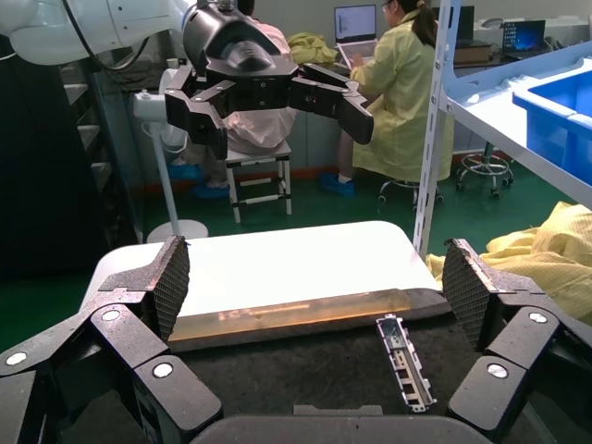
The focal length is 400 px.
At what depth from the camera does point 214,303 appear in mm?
629

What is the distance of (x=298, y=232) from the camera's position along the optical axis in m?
0.802

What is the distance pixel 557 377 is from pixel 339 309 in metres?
0.486

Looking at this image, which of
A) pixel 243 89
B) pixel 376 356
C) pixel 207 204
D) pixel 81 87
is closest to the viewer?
pixel 243 89

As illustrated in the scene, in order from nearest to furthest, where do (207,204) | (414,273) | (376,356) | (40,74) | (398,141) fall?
(376,356) → (414,273) → (40,74) → (398,141) → (207,204)

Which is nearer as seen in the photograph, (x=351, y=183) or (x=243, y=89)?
(x=243, y=89)

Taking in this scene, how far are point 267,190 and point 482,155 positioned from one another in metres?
1.495

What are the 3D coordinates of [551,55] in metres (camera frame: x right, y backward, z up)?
(0.393, -0.618, 0.255)

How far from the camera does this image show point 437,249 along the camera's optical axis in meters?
2.057

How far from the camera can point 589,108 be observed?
0.432 meters

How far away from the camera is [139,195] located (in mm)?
2322

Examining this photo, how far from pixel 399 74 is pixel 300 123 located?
29.72 inches

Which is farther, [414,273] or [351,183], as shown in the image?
[351,183]

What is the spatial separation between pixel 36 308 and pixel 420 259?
6.141 feet

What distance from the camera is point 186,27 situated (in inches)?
15.54

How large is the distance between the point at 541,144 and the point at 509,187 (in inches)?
96.86

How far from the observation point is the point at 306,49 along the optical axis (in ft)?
8.736

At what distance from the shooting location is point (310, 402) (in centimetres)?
45.6

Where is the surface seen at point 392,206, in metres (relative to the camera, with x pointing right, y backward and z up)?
(0.601, -2.513, 0.094)

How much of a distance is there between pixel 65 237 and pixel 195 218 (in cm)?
74.8

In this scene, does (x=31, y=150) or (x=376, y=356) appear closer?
(x=376, y=356)

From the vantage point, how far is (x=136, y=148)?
2.443m

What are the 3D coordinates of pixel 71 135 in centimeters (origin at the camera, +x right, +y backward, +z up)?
(-91.6, -164.0, 35.3)
